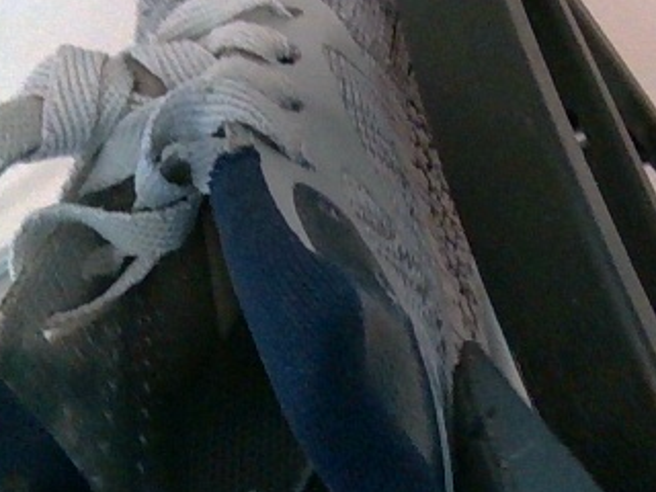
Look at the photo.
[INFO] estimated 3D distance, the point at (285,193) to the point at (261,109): 13mm
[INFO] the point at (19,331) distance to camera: 100mm
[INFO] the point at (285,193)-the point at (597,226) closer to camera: the point at (285,193)
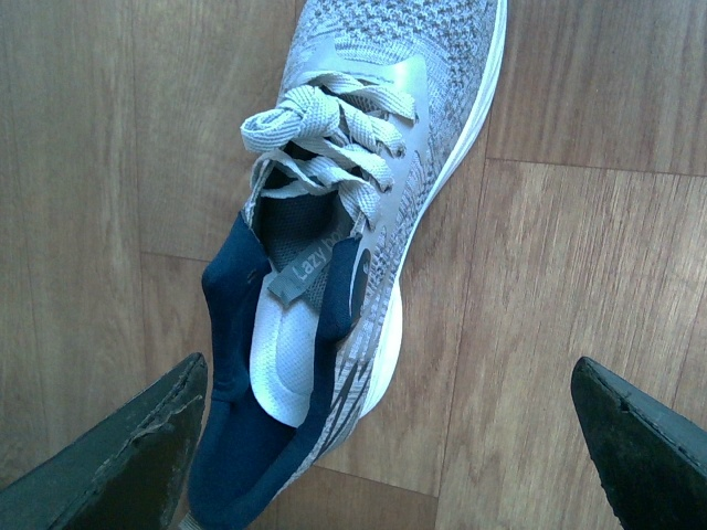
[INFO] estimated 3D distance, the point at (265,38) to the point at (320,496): 284mm
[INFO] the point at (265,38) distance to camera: 240mm
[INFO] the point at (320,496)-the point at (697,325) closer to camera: the point at (697,325)
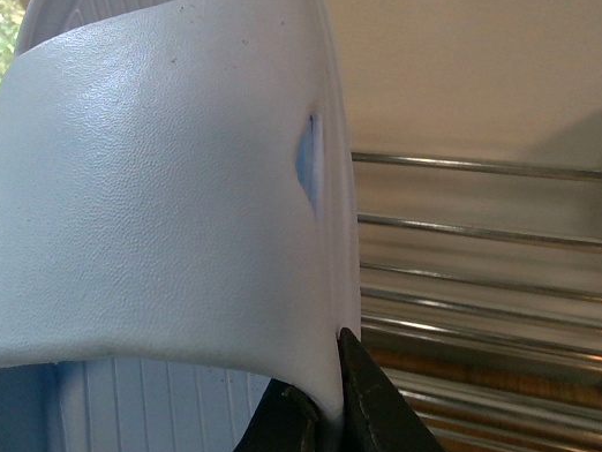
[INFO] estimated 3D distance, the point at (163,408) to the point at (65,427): 26mm
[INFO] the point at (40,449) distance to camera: 115mm
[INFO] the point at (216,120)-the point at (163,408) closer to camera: the point at (216,120)
